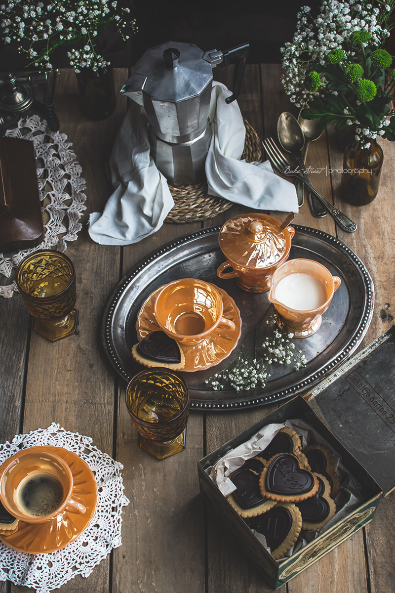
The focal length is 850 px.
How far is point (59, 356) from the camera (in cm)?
119.5
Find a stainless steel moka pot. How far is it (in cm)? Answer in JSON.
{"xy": [181, 103], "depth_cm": 114.8}
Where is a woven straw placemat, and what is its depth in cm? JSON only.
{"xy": [198, 193], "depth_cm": 127.8}
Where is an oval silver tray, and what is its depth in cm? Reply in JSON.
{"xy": [251, 310], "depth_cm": 119.7}
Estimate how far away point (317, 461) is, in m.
1.061
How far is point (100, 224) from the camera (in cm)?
126.2
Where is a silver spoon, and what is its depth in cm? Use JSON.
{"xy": [295, 148], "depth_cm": 131.4}
